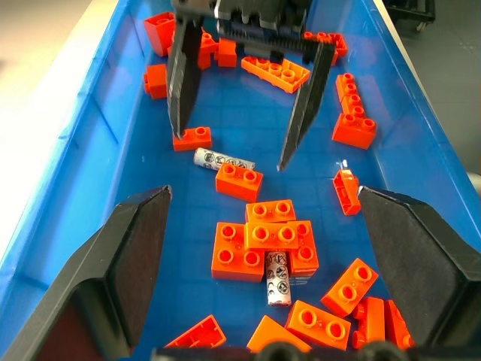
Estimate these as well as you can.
(1) If you covered the left half of this photo with your hand, would most of the orange curved block at column 351, row 287 still be visible?
Solution: Yes.
(2) If the square orange toy brick at column 237, row 182 drifted to the left in the image, would it gain clearance from the orange curved block at column 351, row 287?
Solution: Yes.
